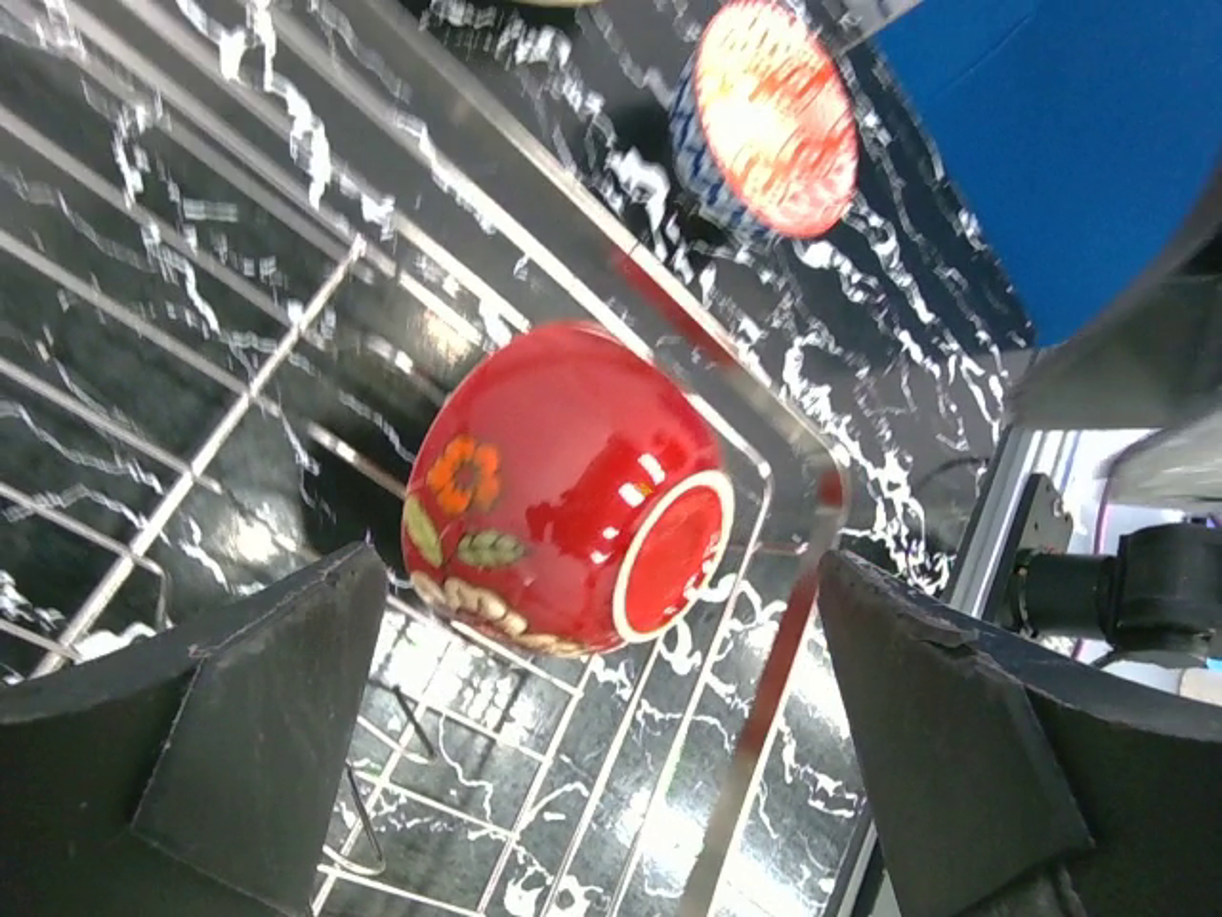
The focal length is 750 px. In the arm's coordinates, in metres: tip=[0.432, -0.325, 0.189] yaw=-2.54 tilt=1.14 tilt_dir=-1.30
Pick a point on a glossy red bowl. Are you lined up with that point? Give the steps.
Glossy red bowl: pixel (569, 501)
Where the gripper would land, going straight down: (438, 568)
Error right in the picture ≈ 0.022 m
Error up in the picture ≈ 0.019 m
Picture right, in the arm's axes = (cos(yaw), sin(yaw)) = (cos(-2.54), sin(-2.54)) = (-0.824, -0.566)
Picture up, in the arm's axes = (-sin(yaw), cos(yaw)) = (0.566, -0.824)
Move = error right * picture right + error up * picture up = 0.022 * (-0.824, -0.566) + 0.019 * (0.566, -0.824) = (-0.007, -0.028) m
Target = tip + move = (0.432, -0.325) + (-0.007, -0.028) = (0.425, -0.353) m
Length of the move = sqrt((-0.007)^2 + (-0.028)^2) = 0.029 m
Lined up (within 0.02 m)? 0.029 >= 0.02, so no
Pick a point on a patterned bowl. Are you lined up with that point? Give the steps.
Patterned bowl: pixel (760, 109)
Where the gripper would land, going straight down: (438, 568)
Error right in the picture ≈ 0.197 m
Error up in the picture ≈ 0.260 m
Picture right, in the arm's axes = (cos(yaw), sin(yaw)) = (cos(-2.54), sin(-2.54)) = (-0.824, -0.566)
Picture up, in the arm's axes = (-sin(yaw), cos(yaw)) = (0.566, -0.824)
Move = error right * picture right + error up * picture up = 0.197 * (-0.824, -0.566) + 0.260 * (0.566, -0.824) = (-0.015, -0.326) m
Target = tip + move = (0.432, -0.325) + (-0.015, -0.326) = (0.417, -0.651) m
Length of the move = sqrt((-0.015)^2 + (-0.326)^2) = 0.326 m
Lined up (within 0.02 m)? 0.326 >= 0.02, so no
